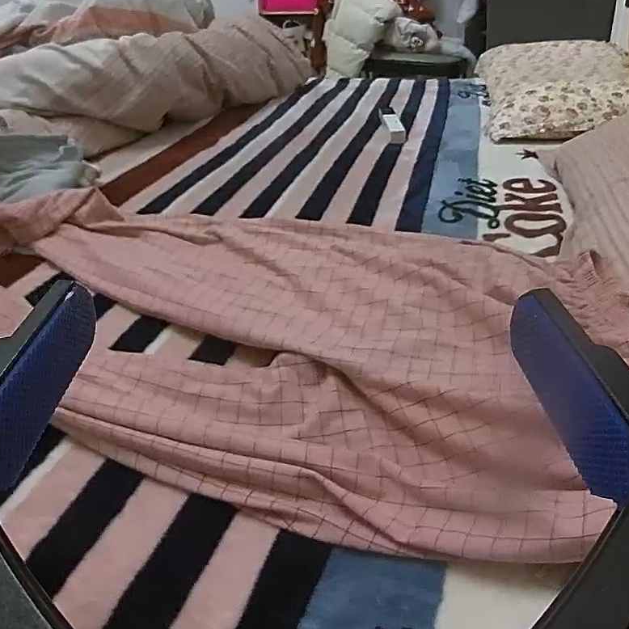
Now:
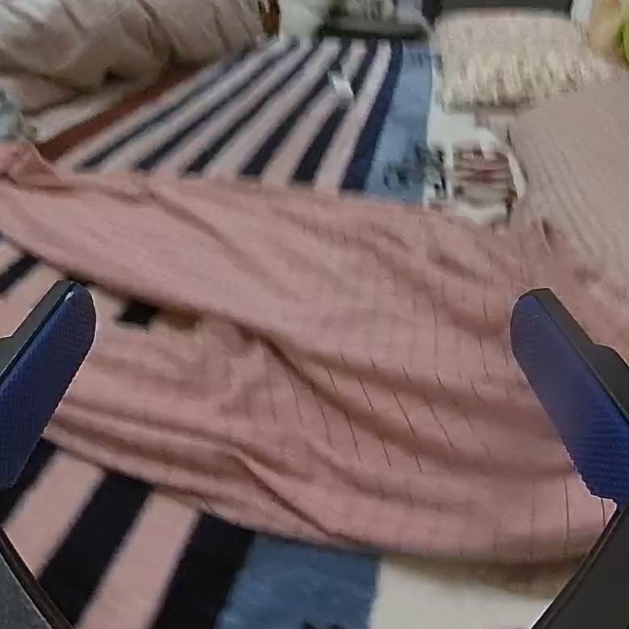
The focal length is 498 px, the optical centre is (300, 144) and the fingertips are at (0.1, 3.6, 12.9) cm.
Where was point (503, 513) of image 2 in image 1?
[558, 519]
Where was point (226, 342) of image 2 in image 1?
[301, 374]
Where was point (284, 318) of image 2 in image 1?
[351, 350]
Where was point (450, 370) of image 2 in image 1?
[509, 393]
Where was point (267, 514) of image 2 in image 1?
[343, 529]
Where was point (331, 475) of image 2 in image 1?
[400, 492]
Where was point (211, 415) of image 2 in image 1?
[288, 442]
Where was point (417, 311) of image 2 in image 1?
[476, 340]
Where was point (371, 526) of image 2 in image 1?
[438, 536]
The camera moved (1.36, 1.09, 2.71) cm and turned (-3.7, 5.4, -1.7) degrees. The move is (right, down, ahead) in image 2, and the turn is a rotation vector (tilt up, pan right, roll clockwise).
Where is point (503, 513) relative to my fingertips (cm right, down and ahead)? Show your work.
Match in image 1: (558, 519)
Lens distortion: too large to triangulate
Depth by eye ≈ 18.1 cm
Right of the camera ≈ 10.1 cm
Down from the camera ≈ 18.4 cm
Offset = (right, down, depth) − fingertips = (10.1, 18.4, 18.1) − (0.1, 3.6, 12.9) = (10.0, 14.8, 5.2) cm
If I closed now, would that point be between the fingertips? no
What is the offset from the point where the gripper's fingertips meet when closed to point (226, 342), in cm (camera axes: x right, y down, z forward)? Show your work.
Match in image 1: (301, 374)
Lens distortion: too large to triangulate
Depth by eye ≈ 31.4 cm
Right of the camera ≈ -4.9 cm
Down from the camera ≈ 13.3 cm
Offset = (right, down, depth) − fingertips = (-4.9, 13.3, 31.4) − (0.1, 3.6, 12.9) = (-5.0, 9.7, 18.5) cm
If I closed now, would that point be between the fingertips? no
